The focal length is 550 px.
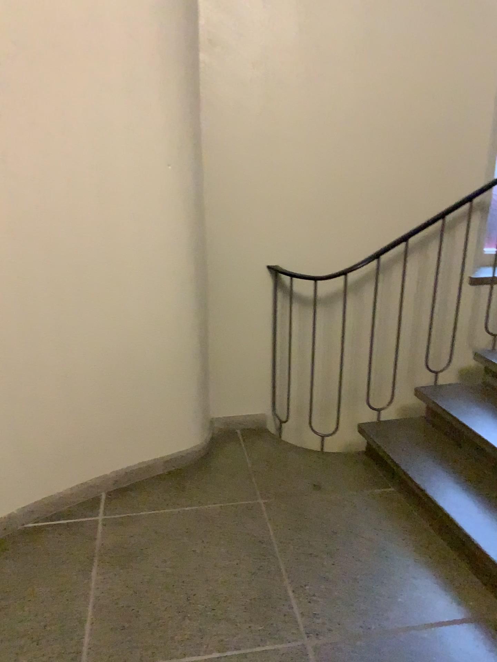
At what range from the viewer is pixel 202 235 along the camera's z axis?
2.67 m

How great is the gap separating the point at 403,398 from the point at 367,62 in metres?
1.81

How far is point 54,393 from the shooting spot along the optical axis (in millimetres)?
2215

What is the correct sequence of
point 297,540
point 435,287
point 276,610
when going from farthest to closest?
point 435,287, point 297,540, point 276,610

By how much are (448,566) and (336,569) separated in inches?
16.3

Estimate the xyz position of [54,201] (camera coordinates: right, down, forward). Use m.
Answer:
(-0.71, -0.45, 2.03)

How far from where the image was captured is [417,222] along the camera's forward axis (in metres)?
2.87

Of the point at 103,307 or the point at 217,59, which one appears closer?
the point at 103,307

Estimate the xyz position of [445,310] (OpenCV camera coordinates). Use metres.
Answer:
(1.10, -0.07, 3.04)

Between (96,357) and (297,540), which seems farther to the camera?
(96,357)

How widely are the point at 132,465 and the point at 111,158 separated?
136 cm

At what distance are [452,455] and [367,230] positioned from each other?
3.86ft

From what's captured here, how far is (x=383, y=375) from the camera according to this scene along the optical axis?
10.2 feet

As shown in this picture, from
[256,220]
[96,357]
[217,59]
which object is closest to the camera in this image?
[96,357]

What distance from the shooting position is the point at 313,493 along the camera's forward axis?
8.00ft

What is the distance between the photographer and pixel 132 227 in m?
2.23

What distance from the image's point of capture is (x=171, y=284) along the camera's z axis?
239 centimetres

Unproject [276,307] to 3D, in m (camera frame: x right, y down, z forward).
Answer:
(0.15, -0.08, 2.85)

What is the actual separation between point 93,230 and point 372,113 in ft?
4.79

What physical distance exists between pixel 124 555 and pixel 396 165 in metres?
2.17

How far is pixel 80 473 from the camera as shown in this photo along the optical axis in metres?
2.39

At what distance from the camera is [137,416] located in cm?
248

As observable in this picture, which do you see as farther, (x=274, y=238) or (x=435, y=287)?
(x=435, y=287)
